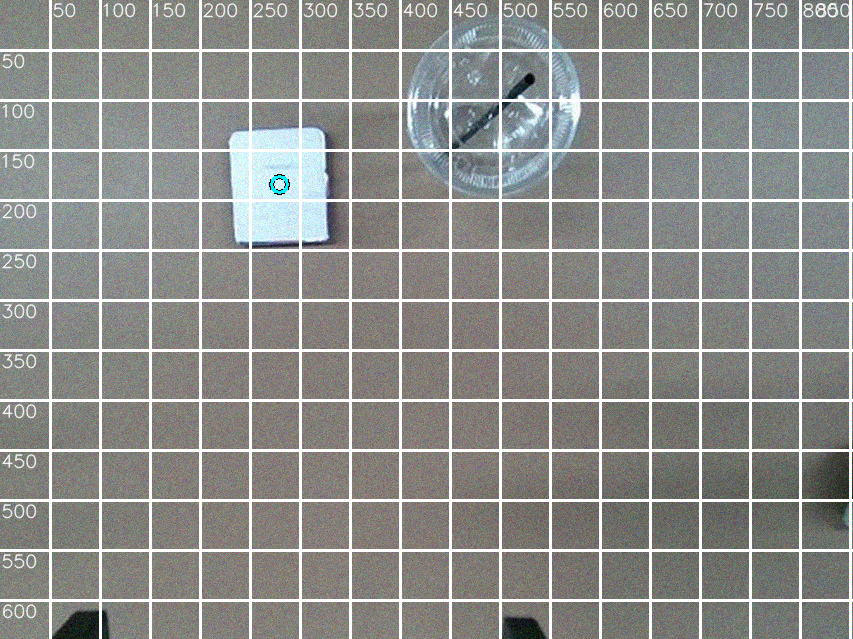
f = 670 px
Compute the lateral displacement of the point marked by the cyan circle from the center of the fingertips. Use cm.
To line the gripper up with the point marked by the cyan circle, it needs to move 4.6 centimetres left.

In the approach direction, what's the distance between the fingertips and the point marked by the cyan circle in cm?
Ignoring sideways offset, the point marked by the cyan circle is ahead of the fingertips along the gripper's axis by 38.0 centimetres.

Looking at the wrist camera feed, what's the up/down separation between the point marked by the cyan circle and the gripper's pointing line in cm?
In the gripper frame, the vertical correction needed to align with the point marked by the cyan circle is 17.7 centimetres up.

